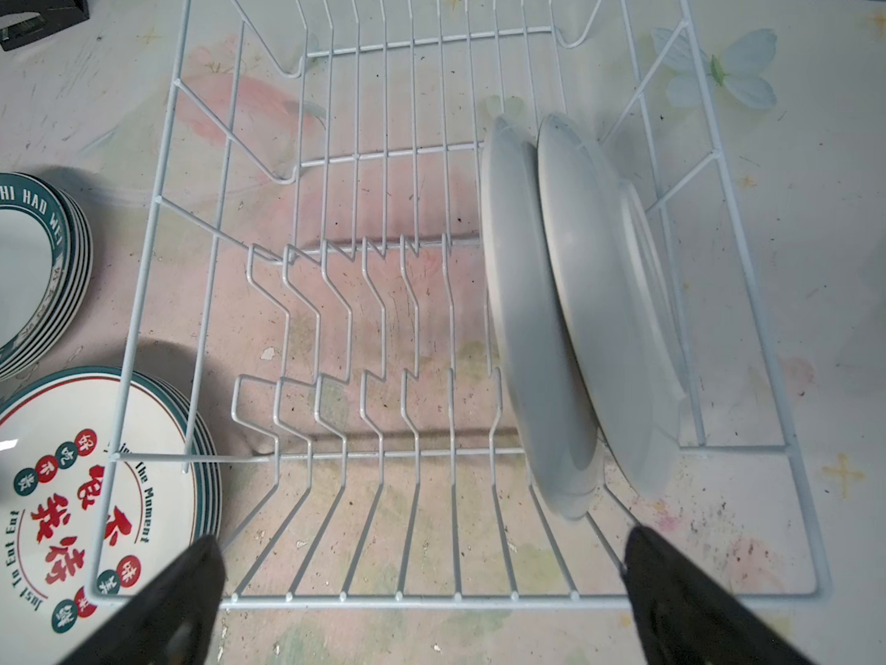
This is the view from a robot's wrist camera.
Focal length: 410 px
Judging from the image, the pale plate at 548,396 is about 15.7 cm long.
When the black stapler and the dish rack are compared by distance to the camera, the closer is the dish rack.
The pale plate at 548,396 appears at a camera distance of 15.1 cm.
